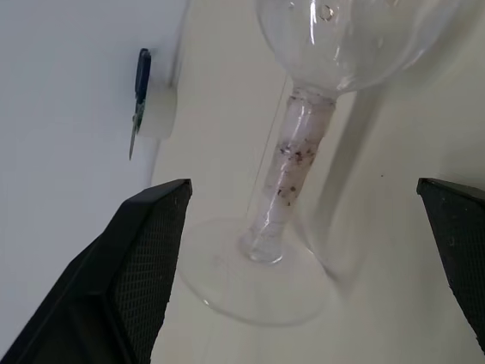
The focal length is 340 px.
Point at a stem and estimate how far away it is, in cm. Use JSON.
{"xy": [310, 111], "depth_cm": 12.2}
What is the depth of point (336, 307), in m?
0.155
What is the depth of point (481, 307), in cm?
7.4
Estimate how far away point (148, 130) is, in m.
0.475
